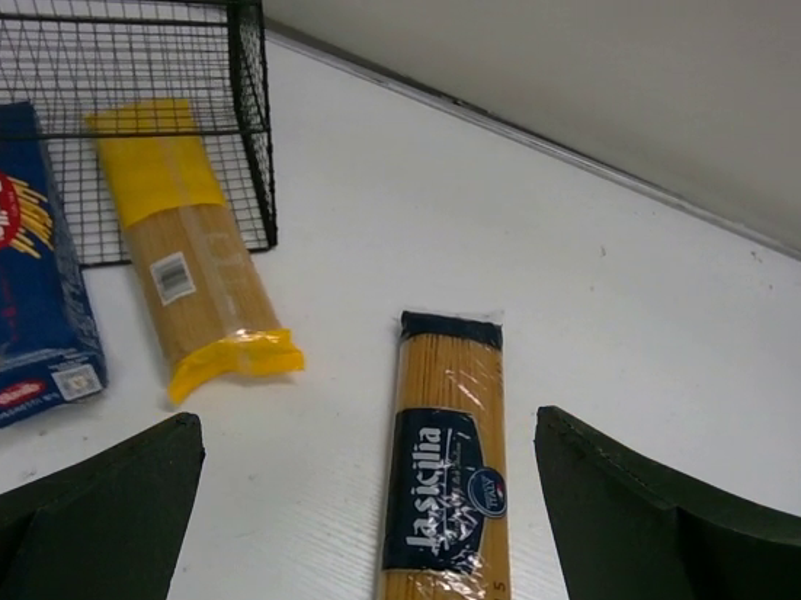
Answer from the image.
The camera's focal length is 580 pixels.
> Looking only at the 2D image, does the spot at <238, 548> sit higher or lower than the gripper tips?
Lower.
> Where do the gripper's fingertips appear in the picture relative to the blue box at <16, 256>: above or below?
Below.
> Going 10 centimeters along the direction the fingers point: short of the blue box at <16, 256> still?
Yes.
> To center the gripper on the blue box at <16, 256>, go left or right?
Left.
